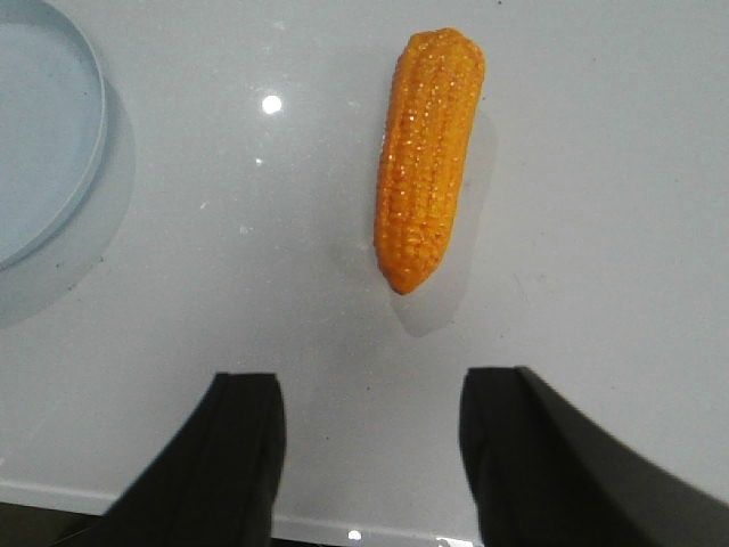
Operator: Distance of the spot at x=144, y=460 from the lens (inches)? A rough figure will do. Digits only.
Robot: 11
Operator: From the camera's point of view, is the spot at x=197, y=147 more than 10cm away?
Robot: yes
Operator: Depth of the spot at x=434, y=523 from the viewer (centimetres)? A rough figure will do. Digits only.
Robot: 26
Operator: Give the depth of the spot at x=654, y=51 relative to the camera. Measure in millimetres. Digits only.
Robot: 322
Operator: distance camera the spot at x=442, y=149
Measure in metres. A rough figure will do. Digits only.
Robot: 0.27
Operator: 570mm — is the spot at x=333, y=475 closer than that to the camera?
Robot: yes
